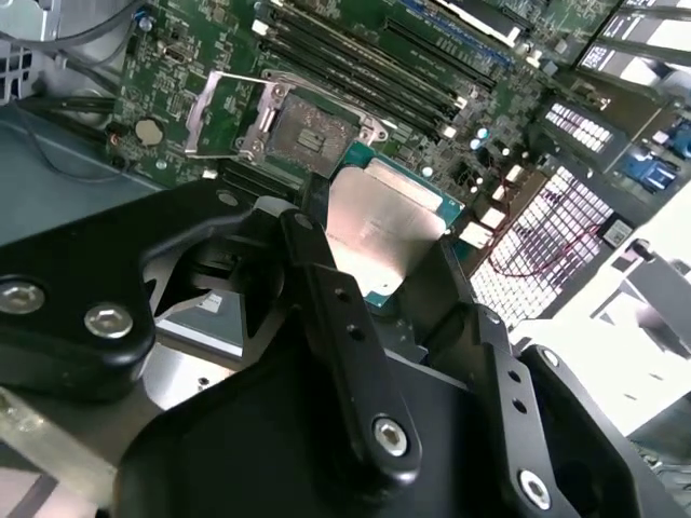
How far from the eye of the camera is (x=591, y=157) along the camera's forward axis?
0.25 meters

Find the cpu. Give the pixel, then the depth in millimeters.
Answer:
(383, 222), 147 millimeters

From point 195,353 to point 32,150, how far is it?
20.6 cm

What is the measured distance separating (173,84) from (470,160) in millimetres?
231

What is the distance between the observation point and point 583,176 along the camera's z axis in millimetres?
274

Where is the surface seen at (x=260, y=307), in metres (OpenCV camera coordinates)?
(-0.021, 0.013, 0.108)

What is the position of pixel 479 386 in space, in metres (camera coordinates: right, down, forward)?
(0.029, 0.028, 0.090)

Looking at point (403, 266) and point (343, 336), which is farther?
point (403, 266)

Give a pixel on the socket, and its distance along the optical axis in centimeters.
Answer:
[309,136], 32.9 centimeters

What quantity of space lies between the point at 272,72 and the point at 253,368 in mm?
280

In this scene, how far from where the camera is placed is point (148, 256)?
7.7 centimetres

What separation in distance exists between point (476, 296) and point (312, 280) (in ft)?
0.89

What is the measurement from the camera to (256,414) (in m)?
0.06

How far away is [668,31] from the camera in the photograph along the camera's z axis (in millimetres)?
291

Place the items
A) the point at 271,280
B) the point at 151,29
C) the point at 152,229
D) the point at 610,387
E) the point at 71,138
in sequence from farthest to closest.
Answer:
the point at 610,387 > the point at 71,138 > the point at 151,29 > the point at 271,280 > the point at 152,229

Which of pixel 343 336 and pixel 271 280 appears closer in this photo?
pixel 343 336

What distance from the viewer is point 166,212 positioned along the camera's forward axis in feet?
0.29

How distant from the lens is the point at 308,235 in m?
0.11

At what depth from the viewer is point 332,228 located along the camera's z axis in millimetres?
148
